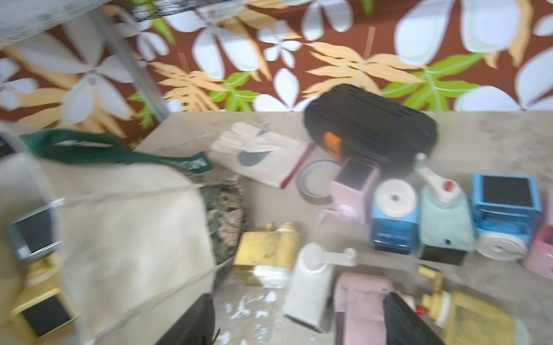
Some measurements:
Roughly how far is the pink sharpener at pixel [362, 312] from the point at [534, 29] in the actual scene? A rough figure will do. 19 inches
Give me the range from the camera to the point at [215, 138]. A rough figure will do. 26 inches
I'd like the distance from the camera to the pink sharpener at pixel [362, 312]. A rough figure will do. 9 inches
